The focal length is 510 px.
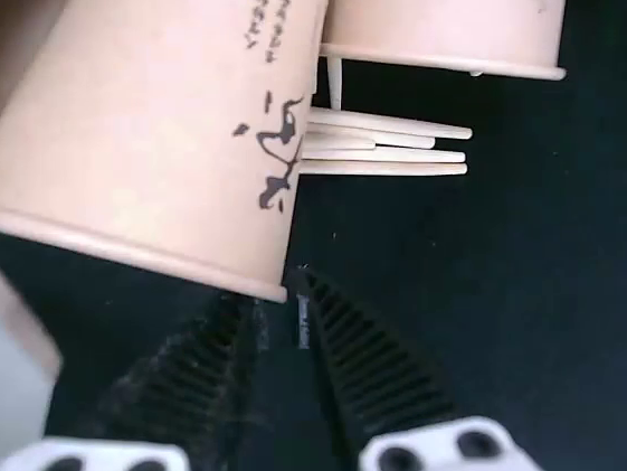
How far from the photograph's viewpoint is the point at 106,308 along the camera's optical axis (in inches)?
7.70

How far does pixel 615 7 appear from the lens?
0.697ft

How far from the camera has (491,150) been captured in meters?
0.22

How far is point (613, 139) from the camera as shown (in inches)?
9.38

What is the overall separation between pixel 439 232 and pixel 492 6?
11.7 centimetres

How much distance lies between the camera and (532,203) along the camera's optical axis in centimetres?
23.7

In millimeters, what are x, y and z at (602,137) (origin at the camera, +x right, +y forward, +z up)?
(136, 236, 46)

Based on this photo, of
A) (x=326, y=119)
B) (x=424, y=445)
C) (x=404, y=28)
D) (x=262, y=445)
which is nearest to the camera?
(x=424, y=445)

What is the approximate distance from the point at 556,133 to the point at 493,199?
0.04 meters

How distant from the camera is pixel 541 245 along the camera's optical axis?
9.82 inches

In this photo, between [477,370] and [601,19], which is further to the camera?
[477,370]

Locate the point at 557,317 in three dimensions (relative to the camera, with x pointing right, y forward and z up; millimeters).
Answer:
(130, 272, -43)

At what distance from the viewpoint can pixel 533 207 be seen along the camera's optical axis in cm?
23.9

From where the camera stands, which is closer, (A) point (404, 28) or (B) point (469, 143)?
(A) point (404, 28)

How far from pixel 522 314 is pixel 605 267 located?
0.05m

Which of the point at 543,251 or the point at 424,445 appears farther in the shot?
the point at 543,251

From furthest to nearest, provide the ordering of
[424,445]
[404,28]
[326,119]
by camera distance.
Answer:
[326,119] → [404,28] → [424,445]

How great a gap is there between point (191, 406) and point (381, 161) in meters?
0.14

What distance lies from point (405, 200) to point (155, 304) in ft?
0.36

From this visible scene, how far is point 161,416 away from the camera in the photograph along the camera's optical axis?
0.292 ft

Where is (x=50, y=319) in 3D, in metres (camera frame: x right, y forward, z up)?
(-0.097, 0.191, -0.031)

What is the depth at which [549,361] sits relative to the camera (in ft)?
0.93

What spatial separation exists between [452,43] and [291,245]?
106 mm
